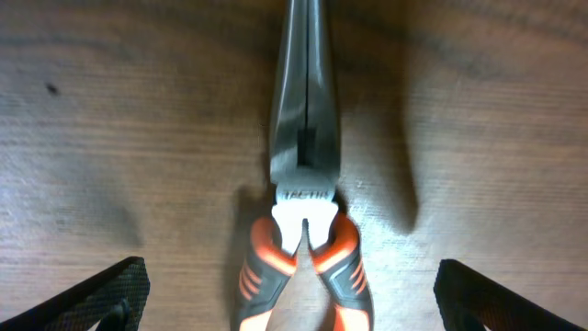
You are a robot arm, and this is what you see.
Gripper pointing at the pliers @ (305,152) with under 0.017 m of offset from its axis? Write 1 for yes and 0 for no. 0
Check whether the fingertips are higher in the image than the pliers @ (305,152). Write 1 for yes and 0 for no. 0
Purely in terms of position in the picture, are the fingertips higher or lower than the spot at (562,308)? higher
